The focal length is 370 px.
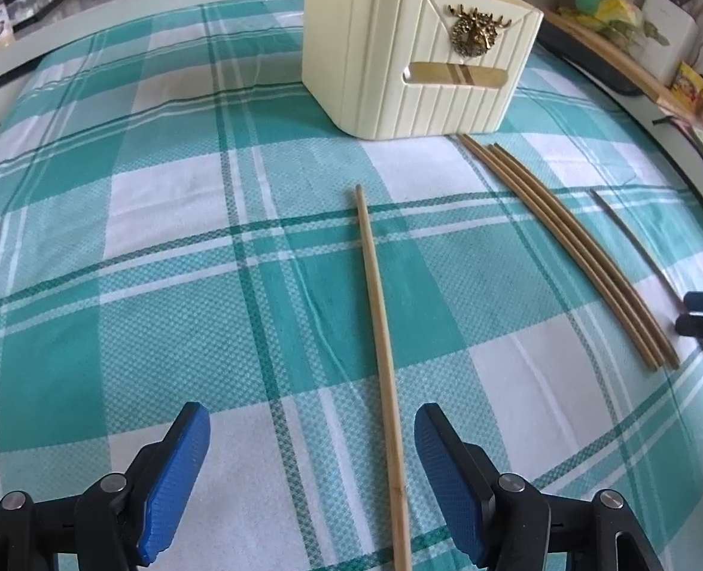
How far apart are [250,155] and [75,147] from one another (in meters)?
0.160

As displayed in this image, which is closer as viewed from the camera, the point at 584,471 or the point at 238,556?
the point at 238,556

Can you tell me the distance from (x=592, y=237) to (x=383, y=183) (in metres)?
0.166

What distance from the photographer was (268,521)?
122 mm

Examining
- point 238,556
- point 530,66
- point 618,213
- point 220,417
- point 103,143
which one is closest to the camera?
point 238,556

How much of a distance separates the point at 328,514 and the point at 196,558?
0.191ft

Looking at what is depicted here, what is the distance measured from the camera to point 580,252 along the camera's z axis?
8.96 inches

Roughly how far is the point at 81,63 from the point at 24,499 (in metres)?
0.535

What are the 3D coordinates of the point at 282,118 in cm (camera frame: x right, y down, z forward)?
(-5.0, -13.0, 26.2)

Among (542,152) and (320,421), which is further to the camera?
(542,152)

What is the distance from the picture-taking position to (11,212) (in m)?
0.185

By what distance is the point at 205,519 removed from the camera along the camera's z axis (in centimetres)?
11.8

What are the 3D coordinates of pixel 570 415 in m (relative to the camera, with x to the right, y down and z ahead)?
(0.120, 0.066, 0.164)

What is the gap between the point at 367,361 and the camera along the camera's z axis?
0.167 meters

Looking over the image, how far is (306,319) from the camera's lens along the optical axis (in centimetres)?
17.4

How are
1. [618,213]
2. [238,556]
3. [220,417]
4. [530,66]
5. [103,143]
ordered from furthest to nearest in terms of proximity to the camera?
[530,66] > [618,213] > [103,143] > [220,417] > [238,556]

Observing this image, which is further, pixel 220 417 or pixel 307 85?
pixel 307 85

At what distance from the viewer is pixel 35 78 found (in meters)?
0.314

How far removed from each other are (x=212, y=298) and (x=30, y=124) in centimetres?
33.2

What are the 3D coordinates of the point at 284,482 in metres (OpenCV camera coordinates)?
(-0.026, 0.080, 0.132)

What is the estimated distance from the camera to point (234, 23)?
39.8cm

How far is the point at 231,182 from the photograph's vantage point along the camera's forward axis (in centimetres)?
21.8

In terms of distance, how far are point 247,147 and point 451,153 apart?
0.494ft
